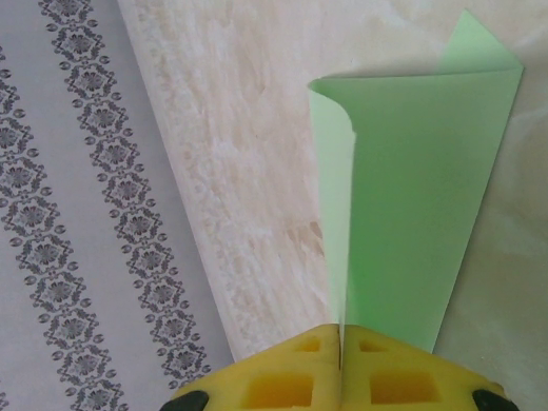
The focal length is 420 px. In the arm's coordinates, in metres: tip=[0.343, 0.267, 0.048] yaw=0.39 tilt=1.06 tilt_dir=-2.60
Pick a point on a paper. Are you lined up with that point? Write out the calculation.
Paper: pixel (409, 143)
Spot straight below the gripper: (448, 291)
Offset right in the picture ≈ -0.013 m
Offset up in the picture ≈ 0.039 m
Picture right, in the arm's axes = (cos(yaw), sin(yaw)) = (cos(0.39), sin(0.39)) = (0.925, 0.380)
Picture up, in the arm's axes = (-sin(yaw), cos(yaw)) = (-0.380, 0.925)
Move = offset right × picture right + offset up × picture up = -0.013 × (0.925, 0.380) + 0.039 × (-0.380, 0.925) = (-0.027, 0.031) m
New position = tip + move = (0.343, 0.267) + (-0.027, 0.031) = (0.316, 0.298) m
Length of the move = √((-0.027)² + 0.031²) = 0.041 m
Lined up (within 0.02 m)? 0.041 ≥ 0.02, so no
